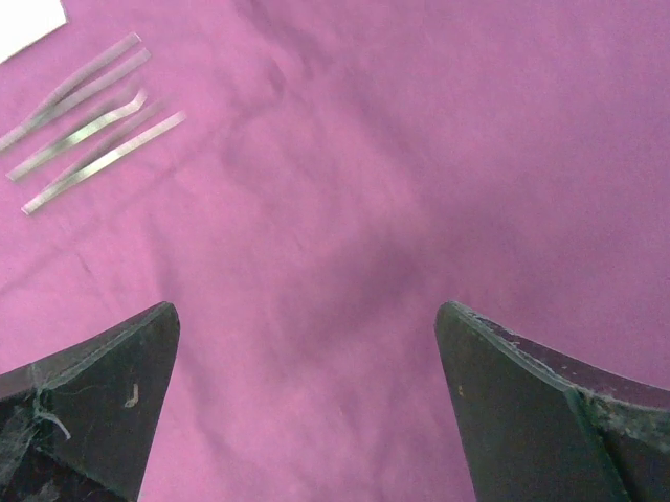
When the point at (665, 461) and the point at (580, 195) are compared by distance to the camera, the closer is the point at (665, 461).
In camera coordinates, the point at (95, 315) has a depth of 11.6 in.
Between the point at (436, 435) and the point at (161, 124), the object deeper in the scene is the point at (161, 124).
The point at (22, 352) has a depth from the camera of 11.6 in.
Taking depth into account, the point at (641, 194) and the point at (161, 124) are 12.1 in apart.
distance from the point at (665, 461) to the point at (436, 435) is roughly 8.9 in
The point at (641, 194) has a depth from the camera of 10.8 in.
